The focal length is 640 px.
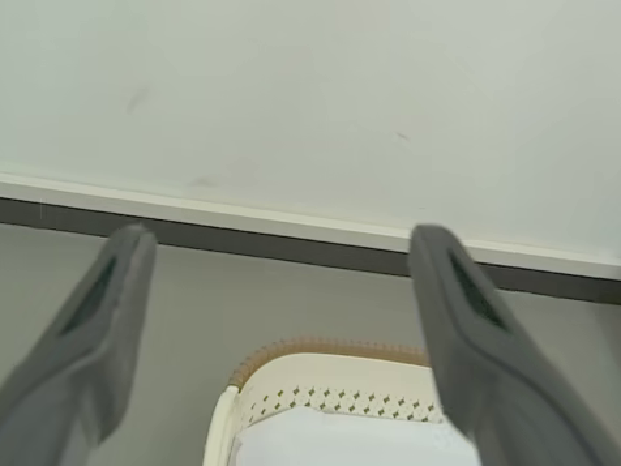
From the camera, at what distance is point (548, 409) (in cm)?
7.4

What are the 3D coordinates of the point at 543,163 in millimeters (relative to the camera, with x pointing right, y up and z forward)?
(256, 77, 714)

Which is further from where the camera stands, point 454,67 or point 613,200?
point 613,200

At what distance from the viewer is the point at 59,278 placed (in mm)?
689

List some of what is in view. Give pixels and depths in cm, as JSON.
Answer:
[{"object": "basket", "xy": [291, 377], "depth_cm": 51.9}]

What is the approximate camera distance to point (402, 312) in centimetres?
76.9

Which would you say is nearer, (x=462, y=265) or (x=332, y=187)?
(x=462, y=265)

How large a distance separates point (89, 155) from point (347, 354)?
1.212 ft

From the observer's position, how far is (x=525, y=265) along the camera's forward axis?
796 millimetres

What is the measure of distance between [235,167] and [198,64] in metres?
0.129

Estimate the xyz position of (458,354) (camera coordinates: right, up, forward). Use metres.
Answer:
(0.019, -0.016, 0.086)

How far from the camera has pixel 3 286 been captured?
2.196 ft

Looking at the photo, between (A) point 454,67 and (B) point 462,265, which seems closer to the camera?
(B) point 462,265

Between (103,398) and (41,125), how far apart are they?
0.646 meters

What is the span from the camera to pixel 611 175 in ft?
2.391

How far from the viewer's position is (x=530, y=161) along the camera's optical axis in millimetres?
711

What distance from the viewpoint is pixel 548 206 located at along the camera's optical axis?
754 millimetres

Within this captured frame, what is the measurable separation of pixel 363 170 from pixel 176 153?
0.207 m
